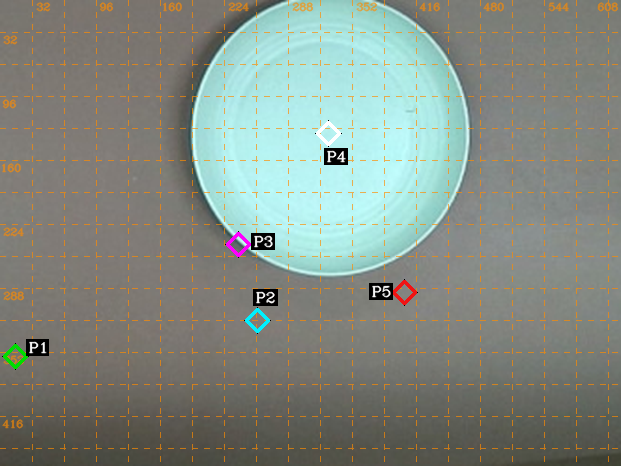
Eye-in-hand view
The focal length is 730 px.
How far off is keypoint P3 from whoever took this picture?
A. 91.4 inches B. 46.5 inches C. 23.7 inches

C. 23.7 inches

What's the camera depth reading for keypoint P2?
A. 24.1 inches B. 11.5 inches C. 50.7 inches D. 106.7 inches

A. 24.1 inches

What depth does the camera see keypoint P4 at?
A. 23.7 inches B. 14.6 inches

A. 23.7 inches

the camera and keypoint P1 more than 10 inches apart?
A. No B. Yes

B. Yes

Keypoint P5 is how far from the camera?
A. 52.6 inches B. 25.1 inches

B. 25.1 inches

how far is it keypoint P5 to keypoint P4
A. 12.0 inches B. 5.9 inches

B. 5.9 inches

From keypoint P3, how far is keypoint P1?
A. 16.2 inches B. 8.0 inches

B. 8.0 inches

